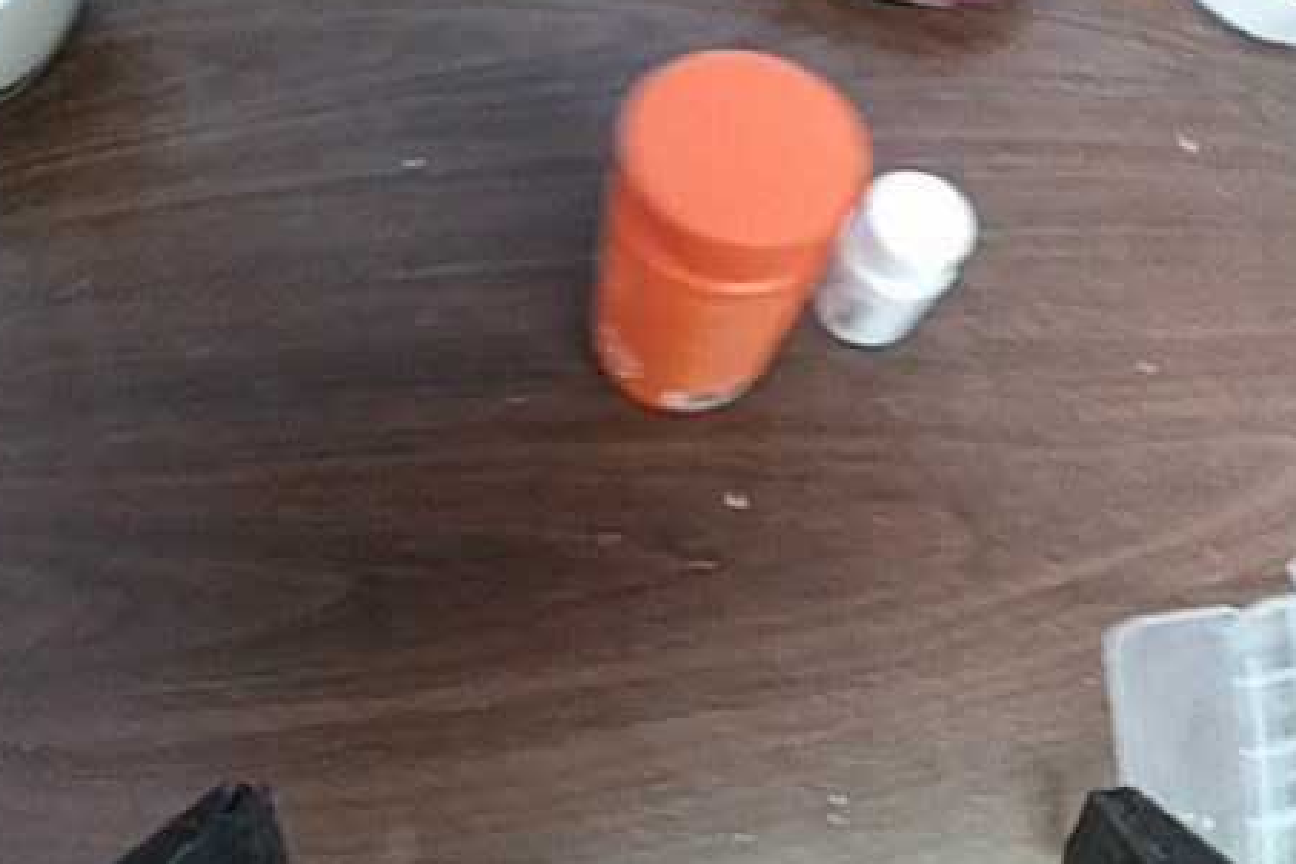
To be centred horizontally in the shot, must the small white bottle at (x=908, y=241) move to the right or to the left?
left
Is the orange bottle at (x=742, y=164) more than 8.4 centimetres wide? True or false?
false
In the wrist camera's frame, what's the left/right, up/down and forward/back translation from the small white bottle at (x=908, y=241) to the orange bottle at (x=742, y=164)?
5.0 centimetres left; 0.9 centimetres up; 5.7 centimetres back
